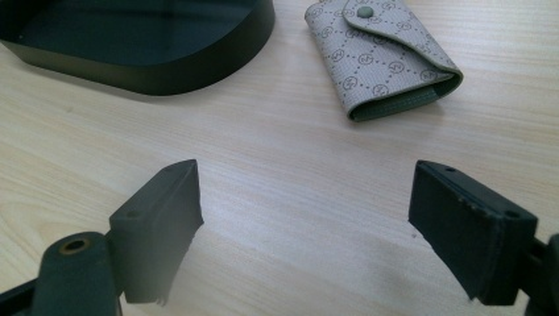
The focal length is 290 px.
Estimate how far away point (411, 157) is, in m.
0.155
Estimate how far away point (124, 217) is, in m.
0.064
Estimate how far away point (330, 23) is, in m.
0.191
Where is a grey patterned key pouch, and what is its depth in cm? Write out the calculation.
Pixel: (394, 73)
Edge pixels: (330, 71), (425, 30)
Size in pixels = √((425 - 330)² + (71 - 30)²) = 103 px
True size ≈ 5.9 cm
Distance from the camera = focal length × true size / size in pixels = 290 × 5.9 / 103 = 16.6 cm
